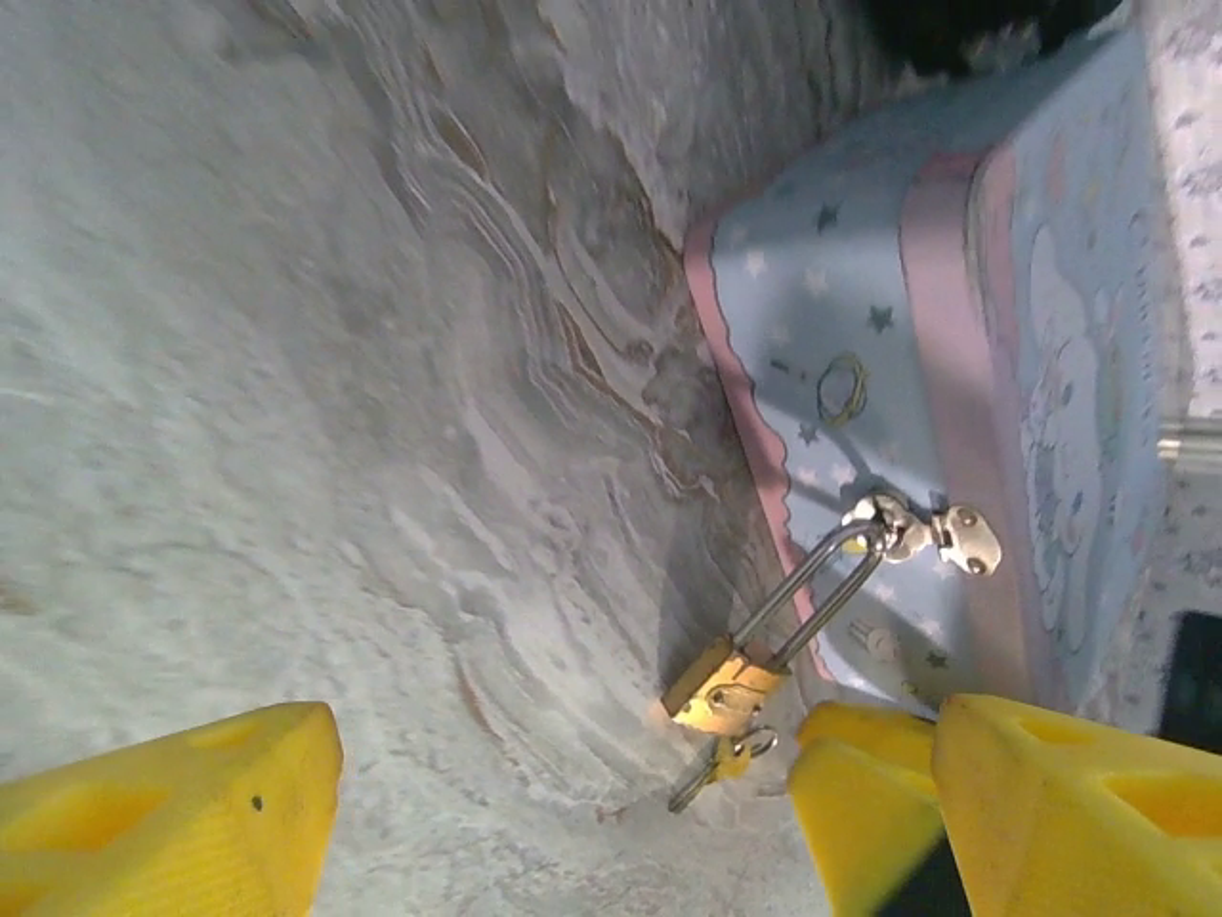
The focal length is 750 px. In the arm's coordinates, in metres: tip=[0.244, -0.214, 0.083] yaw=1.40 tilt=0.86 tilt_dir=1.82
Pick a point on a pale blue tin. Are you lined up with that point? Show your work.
Pale blue tin: pixel (898, 327)
Where the gripper would land if lowered vertically: (358, 612)
Offset right in the image ≈ 0.097 m
Offset up in the image ≈ 0.054 m
Image right, in the arm's axes = (cos(yaw), sin(yaw)) = (cos(1.40), sin(1.40)) = (0.170, 0.985)
Image up, in the arm's axes = (-sin(yaw), cos(yaw)) = (-0.985, 0.170)
Move = offset right · image right + offset up · image up = 0.097 · (0.170, 0.985) + 0.054 · (-0.985, 0.170) = (-0.037, 0.105) m
Goal = tip + move = (0.244, -0.214) + (-0.037, 0.105) = (0.207, -0.109) m
Distance to move = √((-0.037)² + 0.105²) = 0.111 m
Lined up (within 0.02 m)? 0.111 ≥ 0.02, so no
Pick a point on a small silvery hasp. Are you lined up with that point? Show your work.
Small silvery hasp: pixel (928, 537)
Where the gripper would land if lowered vertically: (358, 612)
Offset right in the image ≈ 0.122 m
Offset up in the image ≈ 0.003 m
Image right, in the arm's axes = (cos(yaw), sin(yaw)) = (cos(1.40), sin(1.40)) = (0.170, 0.985)
Image up, in the arm's axes = (-sin(yaw), cos(yaw)) = (-0.985, 0.170)
Move = offset right · image right + offset up · image up = 0.122 · (0.170, 0.985) + 0.003 · (-0.985, 0.170) = (0.018, 0.121) m
Goal = tip + move = (0.244, -0.214) + (0.018, 0.121) = (0.262, -0.093) m
Distance to move = √(0.018² + 0.121²) = 0.122 m
Lined up (within 0.02 m)? 0.122 ≥ 0.02, so no
